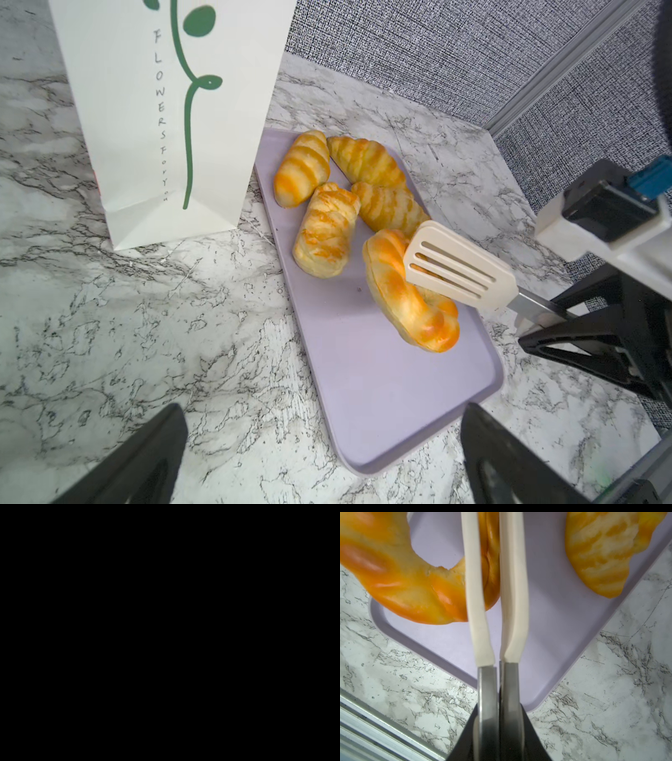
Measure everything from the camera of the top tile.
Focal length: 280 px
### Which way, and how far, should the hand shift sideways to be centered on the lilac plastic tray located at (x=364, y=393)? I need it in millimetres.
45 mm to the right

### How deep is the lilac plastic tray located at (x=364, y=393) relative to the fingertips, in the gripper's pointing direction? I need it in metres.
0.134 m

